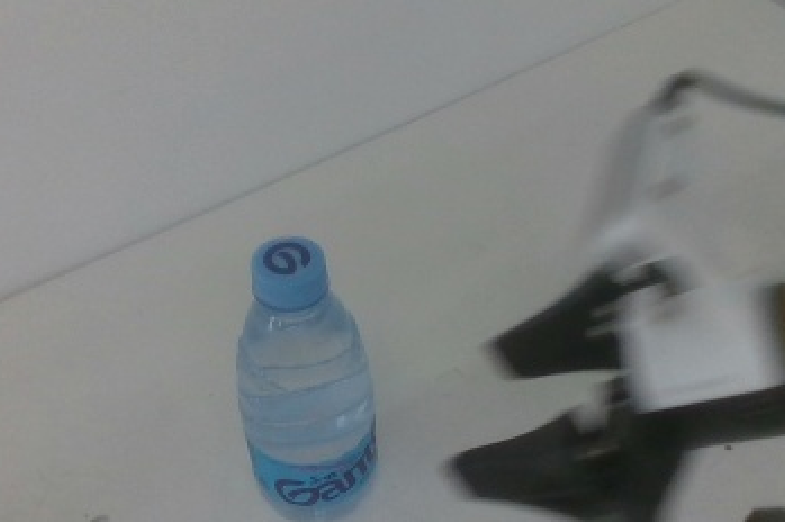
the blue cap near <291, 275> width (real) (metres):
0.031
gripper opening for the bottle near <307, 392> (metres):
0.060
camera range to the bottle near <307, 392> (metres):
0.449
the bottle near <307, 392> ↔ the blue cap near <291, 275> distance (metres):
0.061
